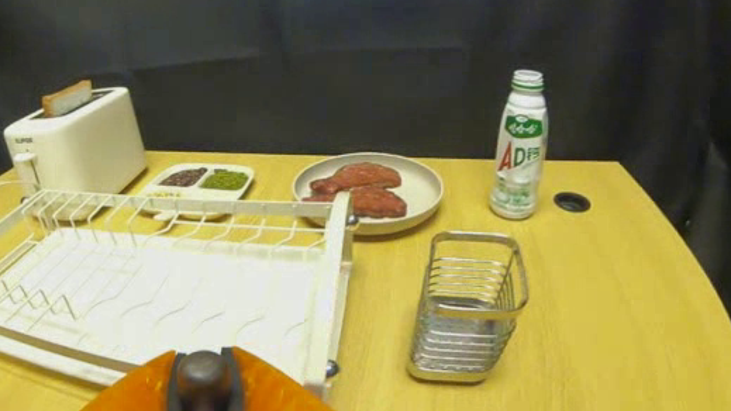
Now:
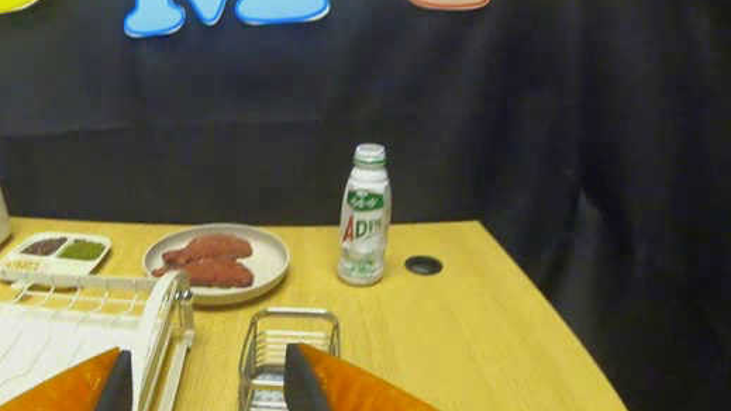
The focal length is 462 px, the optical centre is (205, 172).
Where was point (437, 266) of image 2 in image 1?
[584, 204]
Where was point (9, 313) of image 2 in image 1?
[157, 245]
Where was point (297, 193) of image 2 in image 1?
[445, 122]
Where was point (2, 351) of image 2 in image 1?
[150, 283]
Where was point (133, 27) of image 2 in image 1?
out of view
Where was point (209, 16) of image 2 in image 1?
out of view
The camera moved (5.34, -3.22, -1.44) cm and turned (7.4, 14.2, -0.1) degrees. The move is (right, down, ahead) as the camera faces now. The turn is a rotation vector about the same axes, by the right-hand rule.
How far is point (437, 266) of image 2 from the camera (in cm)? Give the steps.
In image 1: (584, 204)
Lens distortion: too large to triangulate
Estimated depth ≈ 57.3 cm
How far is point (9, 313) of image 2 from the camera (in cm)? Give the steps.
In image 1: (157, 245)
Lens distortion: too large to triangulate
Estimated depth ≈ 51.4 cm
